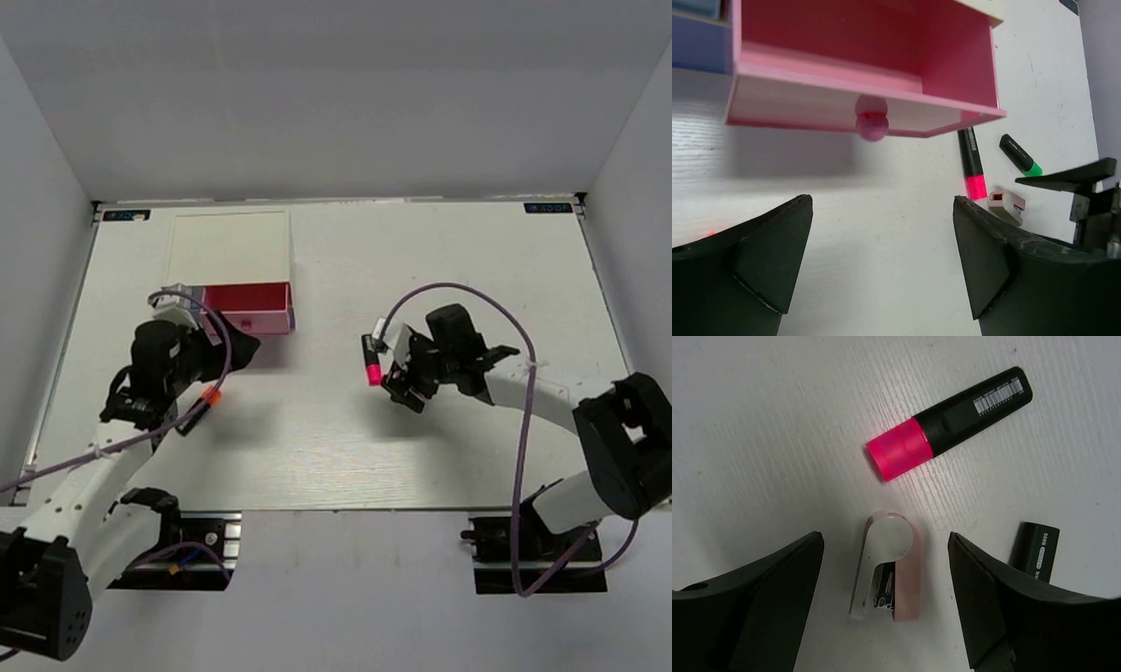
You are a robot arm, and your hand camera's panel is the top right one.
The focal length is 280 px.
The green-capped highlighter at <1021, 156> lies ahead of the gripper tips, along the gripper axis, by 21.9 centimeters.
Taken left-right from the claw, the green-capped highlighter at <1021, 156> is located 21.5 centimeters to the right.
